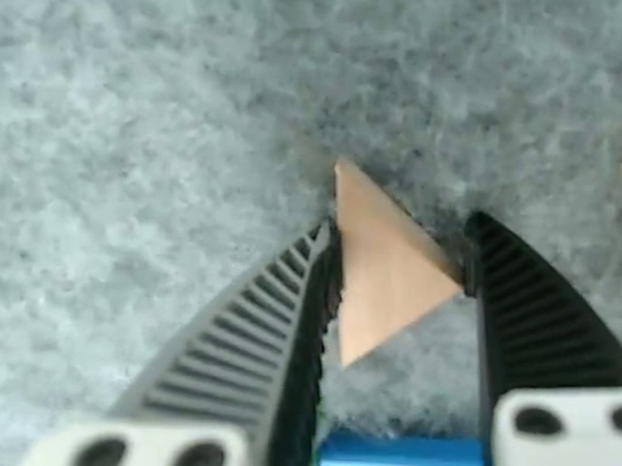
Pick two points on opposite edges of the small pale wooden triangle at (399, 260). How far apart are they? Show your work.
Actual span ≈ 2.0 cm
Edge pixels: (343, 262), (448, 260)
Span in pixels = √((448 − 343)² + (262 − 260)²) = 105 px
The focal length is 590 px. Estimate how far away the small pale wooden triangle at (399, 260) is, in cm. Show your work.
Depth = focal length × actual span / span in pixels = 590 × 2.0 / 105 = 11.2 cm
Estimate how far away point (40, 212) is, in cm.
11.6
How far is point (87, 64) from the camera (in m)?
0.103
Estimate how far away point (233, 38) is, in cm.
10.0
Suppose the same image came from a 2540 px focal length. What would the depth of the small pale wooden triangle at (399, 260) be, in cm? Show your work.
Depth = focal length × actual span / span in pixels = 2540 × 2.0 / 105 = 48.4 cm
